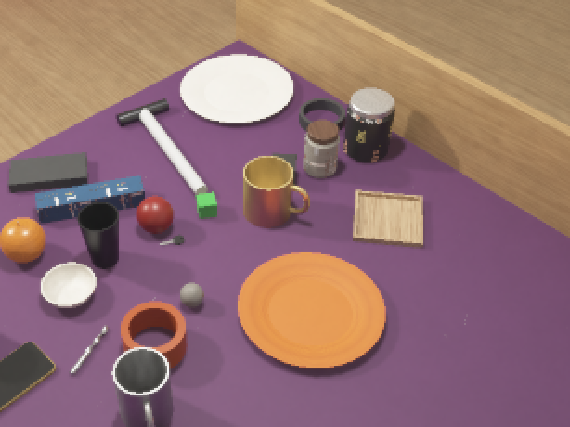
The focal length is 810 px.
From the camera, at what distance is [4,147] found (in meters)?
2.686

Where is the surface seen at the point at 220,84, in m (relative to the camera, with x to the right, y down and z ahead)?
(-0.140, -0.280, 1.759)

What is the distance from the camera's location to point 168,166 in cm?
157.4

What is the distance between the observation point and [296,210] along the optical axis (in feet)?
4.795

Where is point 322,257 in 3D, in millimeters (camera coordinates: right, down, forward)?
(61, 74, 1401)

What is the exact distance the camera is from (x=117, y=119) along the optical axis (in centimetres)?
165.0

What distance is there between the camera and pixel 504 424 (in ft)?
3.979

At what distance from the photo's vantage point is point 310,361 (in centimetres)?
125.3

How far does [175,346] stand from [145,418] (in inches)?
4.96

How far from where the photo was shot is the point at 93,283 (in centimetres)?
132.9

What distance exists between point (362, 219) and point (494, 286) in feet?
0.808

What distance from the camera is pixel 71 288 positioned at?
52.80 inches
